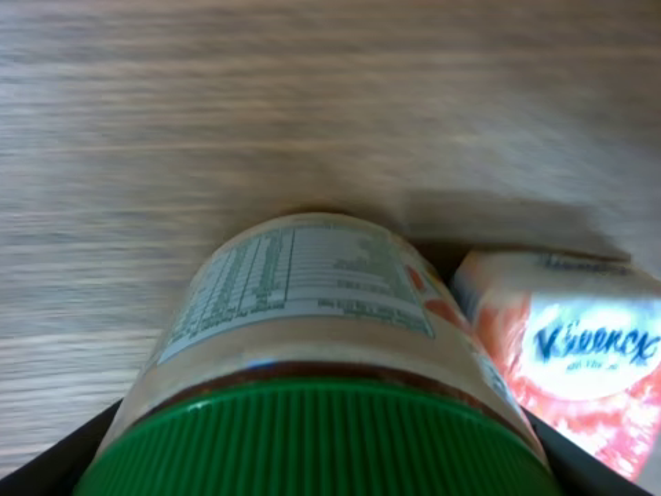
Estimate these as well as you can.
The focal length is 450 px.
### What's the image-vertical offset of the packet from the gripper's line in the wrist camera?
0.4 in up.

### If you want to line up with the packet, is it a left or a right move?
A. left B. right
B

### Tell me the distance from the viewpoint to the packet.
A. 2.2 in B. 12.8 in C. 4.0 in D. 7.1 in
C

